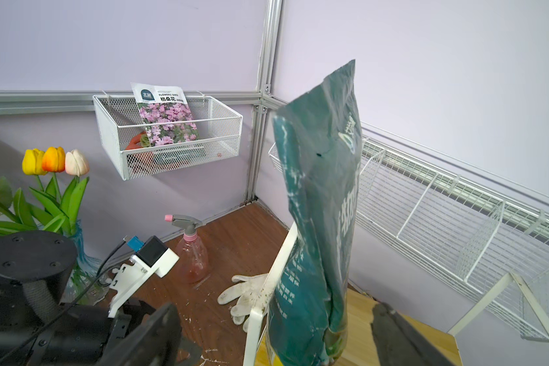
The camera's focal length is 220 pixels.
Q: What lateral offset do the fingertips have to make up to be aligned with the green fertilizer bag at 311,306? Tell me briefly.
A: Roughly 1.1 in to the right.
Q: How deep is the green fertilizer bag at 311,306 relative to the fingertips, in the gripper's pointing direction? Tell me briefly.
A: 2.0 in along the approach axis.
